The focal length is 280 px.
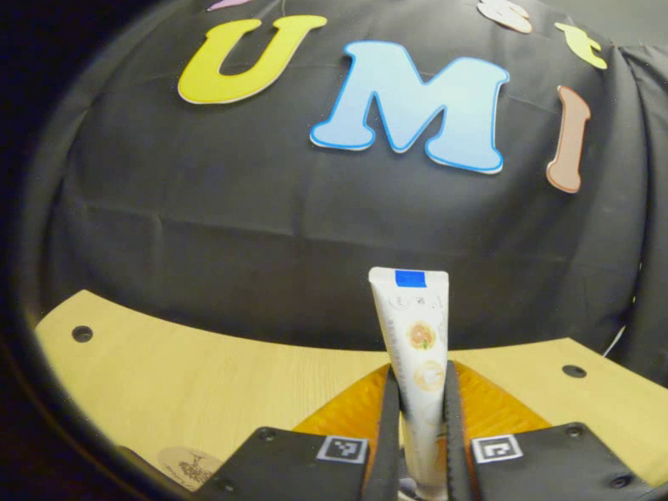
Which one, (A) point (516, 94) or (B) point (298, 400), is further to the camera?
(A) point (516, 94)

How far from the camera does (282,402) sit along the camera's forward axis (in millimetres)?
281

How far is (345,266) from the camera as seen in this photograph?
48.7 centimetres

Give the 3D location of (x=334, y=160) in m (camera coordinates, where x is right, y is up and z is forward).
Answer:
(-0.006, 0.179, 0.459)

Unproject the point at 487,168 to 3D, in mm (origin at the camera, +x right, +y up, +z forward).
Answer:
(272, 175, 418)

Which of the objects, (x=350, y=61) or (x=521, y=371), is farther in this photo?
(x=350, y=61)

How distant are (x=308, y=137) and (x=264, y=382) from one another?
1.451ft

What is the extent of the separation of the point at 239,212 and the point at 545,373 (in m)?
0.625

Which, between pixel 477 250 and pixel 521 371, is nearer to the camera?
pixel 521 371

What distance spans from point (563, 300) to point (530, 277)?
0.484 ft

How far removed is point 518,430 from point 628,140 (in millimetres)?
828

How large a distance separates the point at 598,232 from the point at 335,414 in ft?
2.278

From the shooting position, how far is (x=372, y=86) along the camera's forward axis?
41.6 cm

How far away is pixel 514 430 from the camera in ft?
0.189

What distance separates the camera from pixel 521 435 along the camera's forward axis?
4.9 cm

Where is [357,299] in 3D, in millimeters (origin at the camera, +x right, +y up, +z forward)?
(41, -102, 497)

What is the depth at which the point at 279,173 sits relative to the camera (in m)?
0.463

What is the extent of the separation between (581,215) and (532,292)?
0.774 ft

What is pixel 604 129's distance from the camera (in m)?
0.331

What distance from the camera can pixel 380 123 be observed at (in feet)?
1.448

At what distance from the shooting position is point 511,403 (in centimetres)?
7.5
